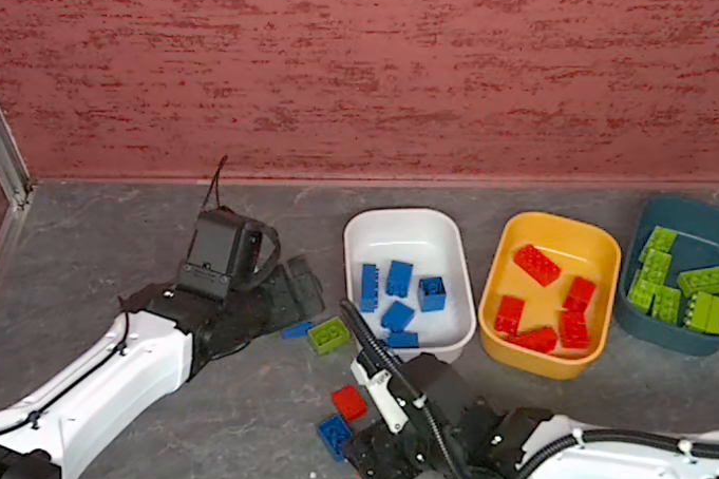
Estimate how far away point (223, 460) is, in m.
0.939
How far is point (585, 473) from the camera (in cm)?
59.4
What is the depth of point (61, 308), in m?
1.086
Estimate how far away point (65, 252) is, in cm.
115.5
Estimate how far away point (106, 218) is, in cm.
119.7
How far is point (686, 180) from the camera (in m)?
1.280
